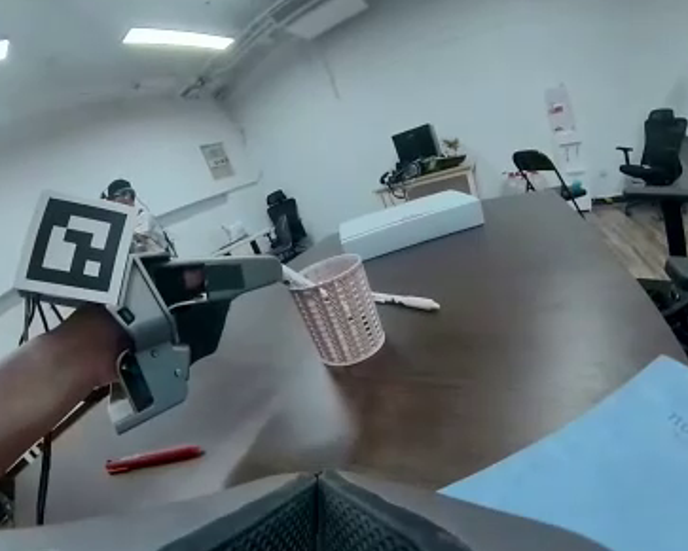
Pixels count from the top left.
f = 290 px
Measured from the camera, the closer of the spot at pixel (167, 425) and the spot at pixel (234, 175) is the spot at pixel (167, 425).
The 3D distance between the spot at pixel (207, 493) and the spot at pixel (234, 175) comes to 477.5 cm.
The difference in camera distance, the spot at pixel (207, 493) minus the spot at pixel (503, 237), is -33.9 cm.
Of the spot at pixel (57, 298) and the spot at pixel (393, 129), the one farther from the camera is the spot at pixel (393, 129).
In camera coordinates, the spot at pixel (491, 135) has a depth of 300.0 cm.
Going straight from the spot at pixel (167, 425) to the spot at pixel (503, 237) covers 63.7 cm.
